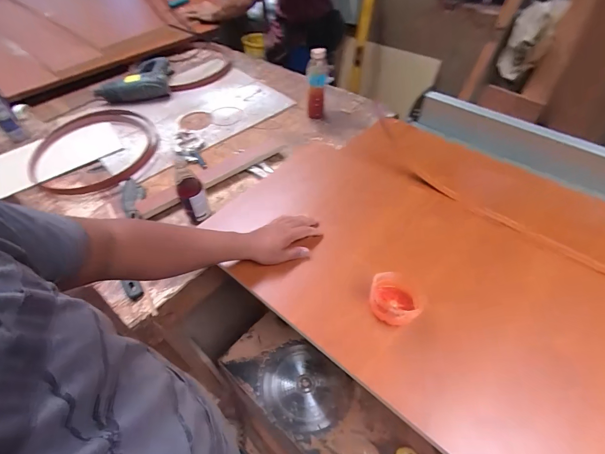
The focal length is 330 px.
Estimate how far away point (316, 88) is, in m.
0.95
